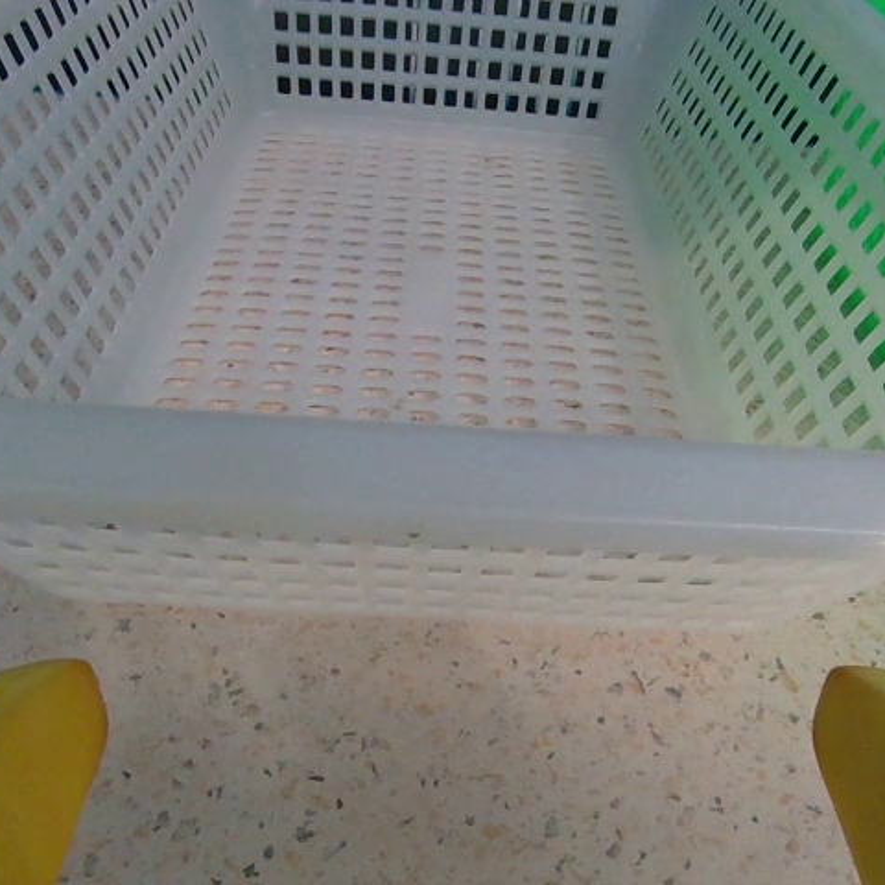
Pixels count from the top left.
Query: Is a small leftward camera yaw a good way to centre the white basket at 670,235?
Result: no
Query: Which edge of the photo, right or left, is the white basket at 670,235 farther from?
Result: left
